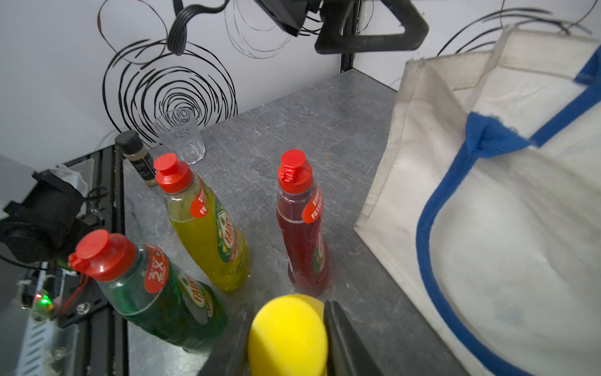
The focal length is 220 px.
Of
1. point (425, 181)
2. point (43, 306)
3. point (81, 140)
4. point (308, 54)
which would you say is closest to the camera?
point (425, 181)

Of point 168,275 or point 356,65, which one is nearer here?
point 168,275

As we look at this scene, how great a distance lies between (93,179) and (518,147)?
68.6cm

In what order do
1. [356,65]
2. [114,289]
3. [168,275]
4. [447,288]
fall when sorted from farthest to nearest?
1. [356,65]
2. [447,288]
3. [168,275]
4. [114,289]

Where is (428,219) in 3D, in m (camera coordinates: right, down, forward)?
(0.117, 0.027, 0.211)

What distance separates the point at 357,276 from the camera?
0.324 meters

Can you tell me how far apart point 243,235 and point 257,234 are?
25mm

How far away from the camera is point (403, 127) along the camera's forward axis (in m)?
0.222

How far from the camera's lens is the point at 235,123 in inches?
22.80

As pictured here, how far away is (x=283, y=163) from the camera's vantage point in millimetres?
178

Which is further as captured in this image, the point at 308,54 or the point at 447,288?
the point at 308,54

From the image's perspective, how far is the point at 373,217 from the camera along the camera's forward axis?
0.325 metres

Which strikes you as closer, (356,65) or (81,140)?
(81,140)

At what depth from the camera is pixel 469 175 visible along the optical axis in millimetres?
187

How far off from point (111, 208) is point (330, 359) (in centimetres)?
50.9

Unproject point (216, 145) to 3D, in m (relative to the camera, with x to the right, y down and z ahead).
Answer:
(-0.207, -0.096, 0.527)

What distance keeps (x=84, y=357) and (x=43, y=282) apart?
13.5 centimetres

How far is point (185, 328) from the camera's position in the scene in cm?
20.5

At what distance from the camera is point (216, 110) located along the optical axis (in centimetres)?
63.7

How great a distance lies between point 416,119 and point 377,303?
221 millimetres

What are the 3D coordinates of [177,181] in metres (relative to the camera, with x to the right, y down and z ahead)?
(-0.112, -0.006, 0.194)

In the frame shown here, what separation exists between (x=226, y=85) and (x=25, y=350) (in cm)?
60.3

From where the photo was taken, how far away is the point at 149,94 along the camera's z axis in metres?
0.529
